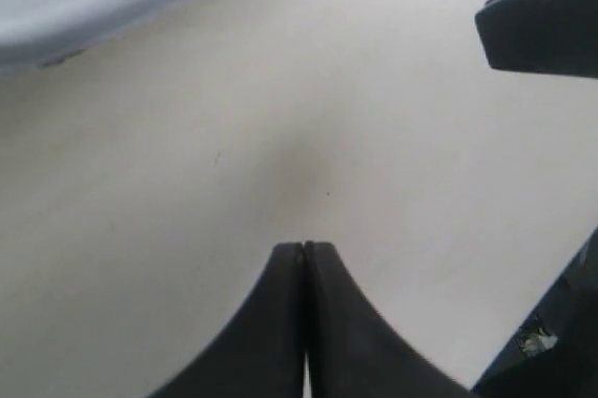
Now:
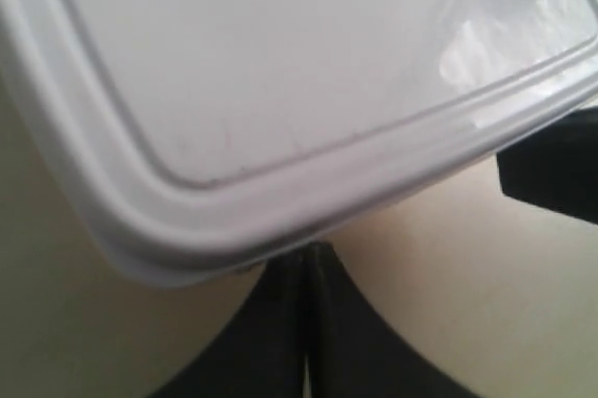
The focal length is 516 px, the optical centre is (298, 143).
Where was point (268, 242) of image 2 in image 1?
moved
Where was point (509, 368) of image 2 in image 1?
out of view
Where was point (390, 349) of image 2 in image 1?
on the gripper
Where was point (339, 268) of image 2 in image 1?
on the gripper
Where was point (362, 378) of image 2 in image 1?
on the gripper
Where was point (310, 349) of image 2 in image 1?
on the gripper
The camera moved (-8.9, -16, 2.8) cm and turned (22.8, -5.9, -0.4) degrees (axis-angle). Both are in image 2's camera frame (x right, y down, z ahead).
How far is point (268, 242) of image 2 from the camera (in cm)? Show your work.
In image 1: it moved, so can't triangulate
Estimated depth ≈ 8.9 cm
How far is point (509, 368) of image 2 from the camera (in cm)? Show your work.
In image 1: out of view, so can't triangulate
Estimated depth ≈ 19.1 cm
